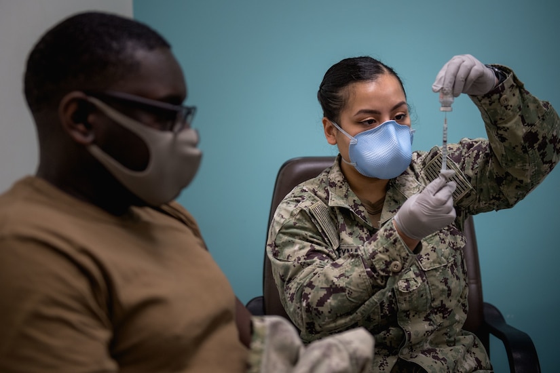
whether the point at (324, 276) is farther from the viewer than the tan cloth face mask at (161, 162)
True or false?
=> true
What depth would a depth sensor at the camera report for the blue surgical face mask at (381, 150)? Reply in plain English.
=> It's about 152 centimetres away.
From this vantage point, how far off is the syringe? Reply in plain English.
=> 141 centimetres or so.
